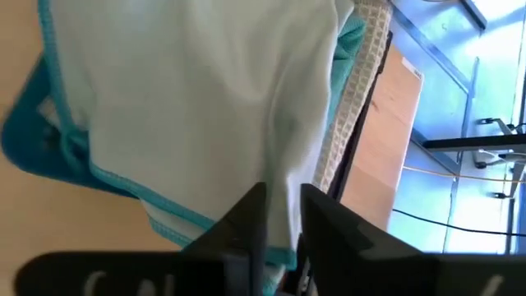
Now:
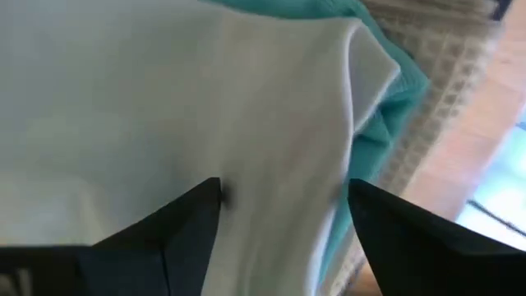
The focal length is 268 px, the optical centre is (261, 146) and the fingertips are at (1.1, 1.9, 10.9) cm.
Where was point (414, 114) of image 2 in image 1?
[359, 48]
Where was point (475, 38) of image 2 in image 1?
[382, 7]
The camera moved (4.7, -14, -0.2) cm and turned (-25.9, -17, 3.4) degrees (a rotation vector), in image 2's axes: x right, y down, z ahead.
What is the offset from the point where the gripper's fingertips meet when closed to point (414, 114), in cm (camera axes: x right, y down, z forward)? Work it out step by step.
Same point in image 1: (359, 48)
Lens distortion: small
Without the rotation = (359, 48) rotated by (25.9, 17, -3.4) degrees = (519, -198)
Disparity in y = -198 - 114 = -312 px
Pixels from centre = -198 - 146 = -344 px
Depth = (focal length · move down - pixels from centre · move ahead) / disparity = (268 · (-14) - (-344) · (-0.2)) / (-312) = (-3752 - 68.8) / (-312) = -3820.8 / (-312) = 12.2 cm
Right of the camera = (x - centre x) · depth / focal length = (414 - 261) · 12.2 / 268 = 7.0 cm
Down from the camera = (y - centre y) · depth / focal length = (114 - 146) · 12.2 / 268 = -1.5 cm
From the fingertips = (right, down, depth) - fingertips = (7.0, -1.5, 12.2) - (1.1, 1.9, 10.9) = (5.9, -3.4, 1.3) cm
Between the fingers? no
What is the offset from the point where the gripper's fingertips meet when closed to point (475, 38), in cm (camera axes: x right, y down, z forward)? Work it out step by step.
Same point in image 1: (382, 7)
Lens distortion: small
Without the rotation = (382, 7) rotated by (25.9, 17, -3.4) degrees = (599, -332)
Disparity in y = -332 - 38 = -370 px
Pixels from centre = -332 - 146 = -478 px
Depth = (focal length · move down - pixels from centre · move ahead) / disparity = (268 · (-14) - (-478) · (-0.2)) / (-370) = (-3752 - 95.6) / (-370) = -3847.6 / (-370) = 10.4 cm
Right of the camera = (x - centre x) · depth / focal length = (475 - 261) · 10.4 / 268 = 8.3 cm
Down from the camera = (y - centre y) · depth / focal length = (38 - 146) · 10.4 / 268 = -4.2 cm
From the fingertips = (right, down, depth) - fingertips = (8.3, -4.2, 10.4) - (1.1, 1.9, 10.9) = (7.2, -6.1, -0.5) cm
Between the fingers? no
